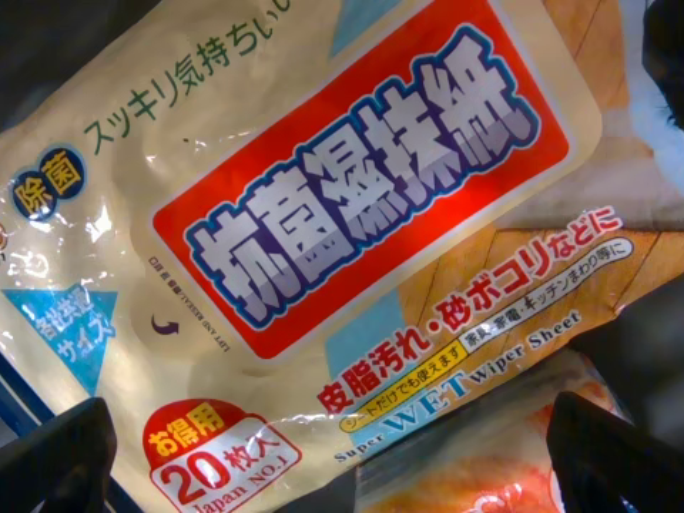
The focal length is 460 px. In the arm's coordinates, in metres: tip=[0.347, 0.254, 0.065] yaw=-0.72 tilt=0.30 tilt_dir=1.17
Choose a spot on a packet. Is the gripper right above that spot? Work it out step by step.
Packet: at (224, 254)
Spot straight below the gripper: (336, 387)
Offset right in the picture: about -0.025 m
Offset up in the picture: about 0.033 m
Picture right, in the arm's axes = (cos(yaw), sin(yaw)) = (cos(-0.72), sin(-0.72)) = (0.752, -0.659)
Picture up, in the arm's axes = (-sin(yaw), cos(yaw)) = (0.659, 0.752)
Move = offset right * picture right + offset up * picture up = -0.025 * (0.752, -0.659) + 0.033 * (0.659, 0.752) = (0.003, 0.041) m
Goal = tip + move = (0.347, 0.254) + (0.003, 0.041) = (0.350, 0.295) m
Length of the move = sqrt(0.003^2 + 0.041^2) = 0.041 m
Lined up (within 0.02 m)? 0.041 >= 0.02, so no
